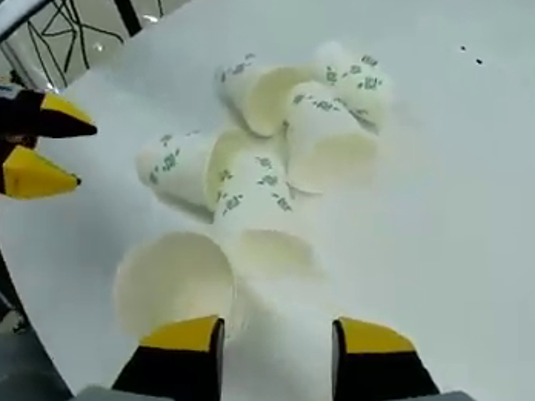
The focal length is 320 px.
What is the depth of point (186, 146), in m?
0.252
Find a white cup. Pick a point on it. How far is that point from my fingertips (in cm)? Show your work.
Where the fingertips would meet: pixel (302, 295), depth: about 12.8 cm
White cup: pixel (183, 165), depth: about 24.8 cm
Ahead = object depth - fingertip depth = 24.8 - 12.8 = 12.0 cm
Right of the fingertips: about -8.4 cm
Down from the fingertips: about -5.5 cm
Straight-line distance = sqrt(ahead^2 + right^2 + down^2) = sqrt(12.0^2 + (-8.4)^2 + (-5.5)^2) = 15.6 cm
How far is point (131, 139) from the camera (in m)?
0.352
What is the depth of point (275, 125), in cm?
31.3
